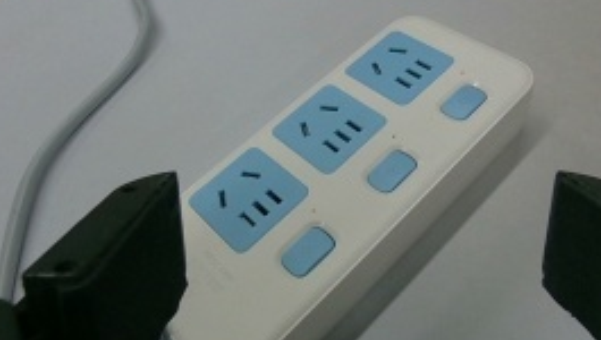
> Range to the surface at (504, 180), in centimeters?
19.9 centimeters
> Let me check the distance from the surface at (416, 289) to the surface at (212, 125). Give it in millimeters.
130 millimeters
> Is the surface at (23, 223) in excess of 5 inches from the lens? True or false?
true
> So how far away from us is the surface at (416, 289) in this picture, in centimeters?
18.2 centimeters
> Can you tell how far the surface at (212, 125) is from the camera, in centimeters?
25.1 centimeters
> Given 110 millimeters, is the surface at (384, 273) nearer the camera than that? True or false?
false
